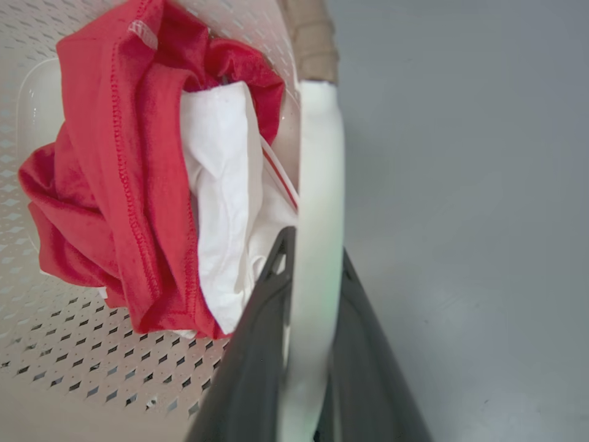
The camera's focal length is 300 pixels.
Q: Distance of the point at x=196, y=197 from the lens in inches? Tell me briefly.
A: I'd estimate 7 inches.
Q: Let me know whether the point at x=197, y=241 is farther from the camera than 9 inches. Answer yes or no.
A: no
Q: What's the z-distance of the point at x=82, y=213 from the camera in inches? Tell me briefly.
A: Its depth is about 7 inches.
